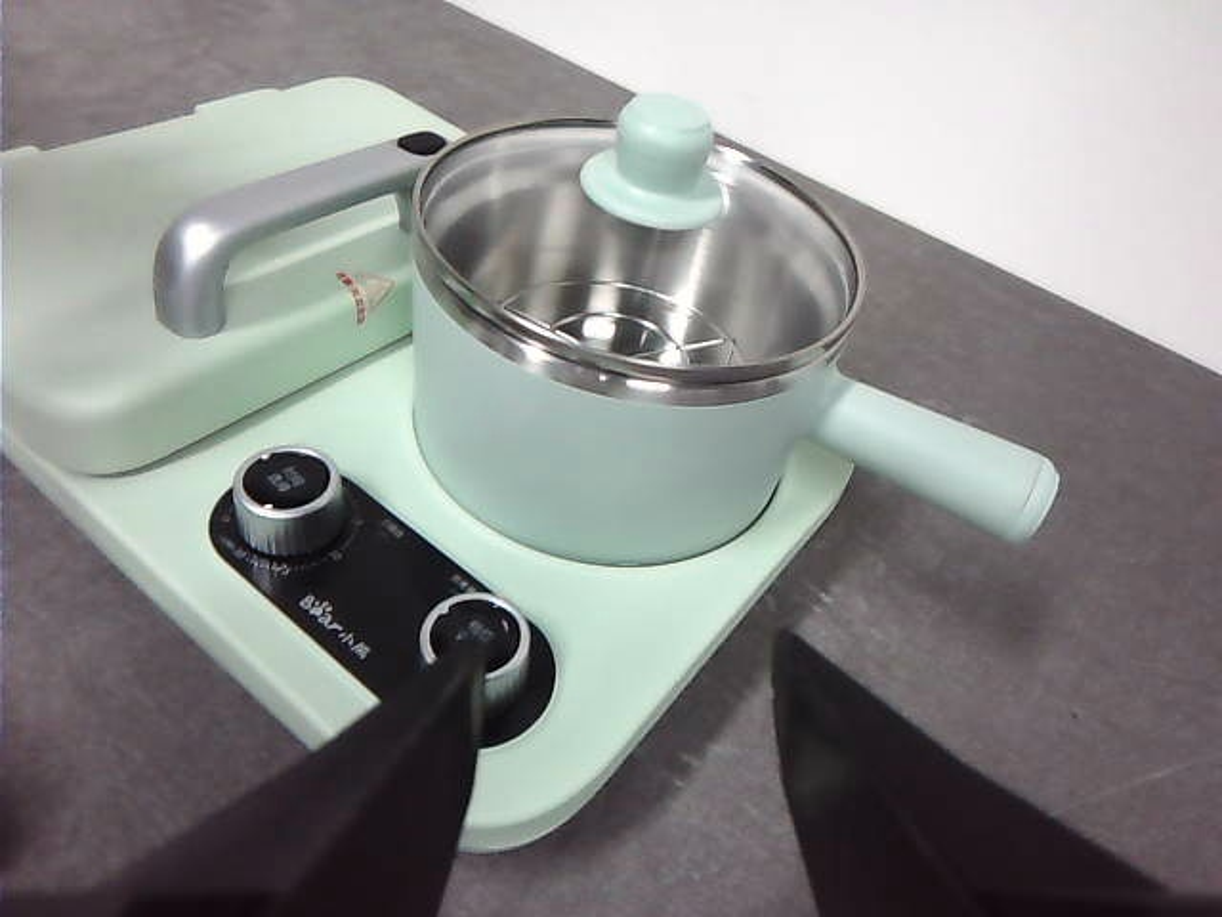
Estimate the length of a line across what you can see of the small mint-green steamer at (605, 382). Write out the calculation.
Physical size ~ 17.3 cm
Endpoints: (466, 510), (807, 197)
Size in the image = sqrt((807 - 466)**2 + (510 - 197)**2) = 463 px
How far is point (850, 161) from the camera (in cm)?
66.7
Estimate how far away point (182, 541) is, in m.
0.283
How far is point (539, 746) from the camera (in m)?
0.256
